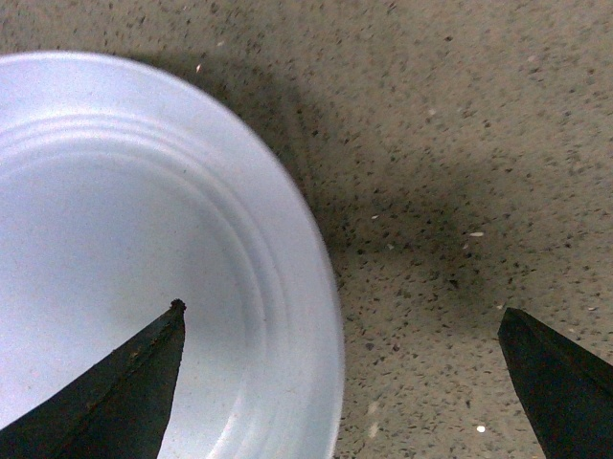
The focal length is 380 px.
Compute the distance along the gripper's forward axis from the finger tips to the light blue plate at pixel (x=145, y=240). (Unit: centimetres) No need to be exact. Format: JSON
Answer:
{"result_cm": 5}
